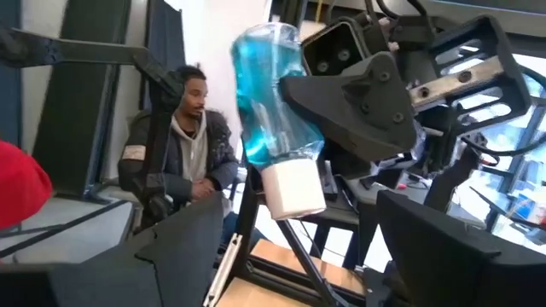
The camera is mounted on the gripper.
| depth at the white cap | 100 mm. |
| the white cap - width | 21 mm. |
